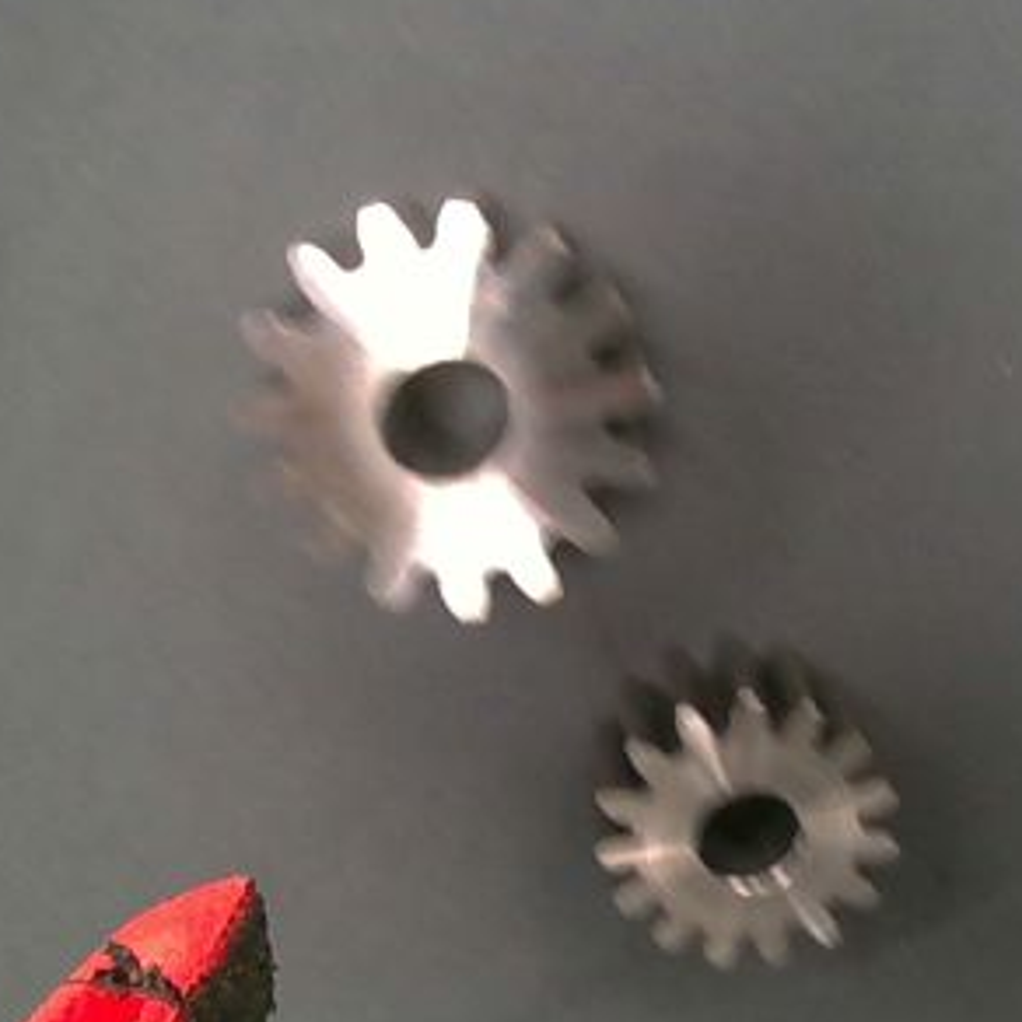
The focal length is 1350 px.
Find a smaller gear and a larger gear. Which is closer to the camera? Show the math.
Smaller gear: at (743, 824), depth ≈ 19.3 cm
Larger gear: at (446, 414), depth ≈ 16.7 cm
Compare the depths: 16.7 < 19.3
Closer: larger gear
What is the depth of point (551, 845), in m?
0.209
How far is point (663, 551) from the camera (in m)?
0.193
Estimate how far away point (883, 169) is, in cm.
17.6
